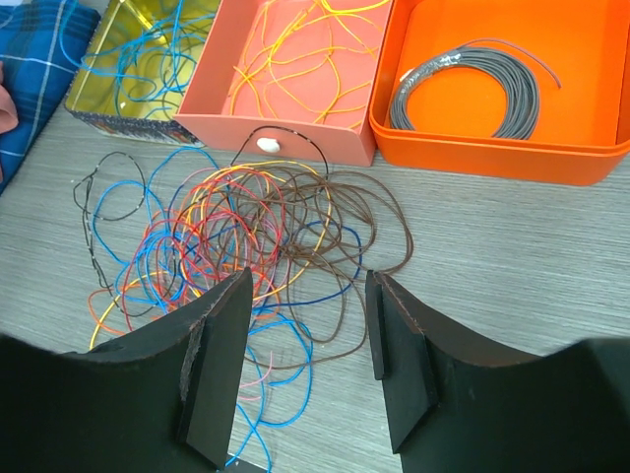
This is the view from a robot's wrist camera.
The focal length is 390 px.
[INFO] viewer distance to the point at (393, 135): 29.7 centimetres
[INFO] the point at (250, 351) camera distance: 34.1 centimetres
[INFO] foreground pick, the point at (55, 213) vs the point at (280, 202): the point at (280, 202)
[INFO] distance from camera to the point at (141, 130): 41.9 centimetres
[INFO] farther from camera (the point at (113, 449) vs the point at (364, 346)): the point at (364, 346)
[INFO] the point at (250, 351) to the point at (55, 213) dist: 31.7 centimetres
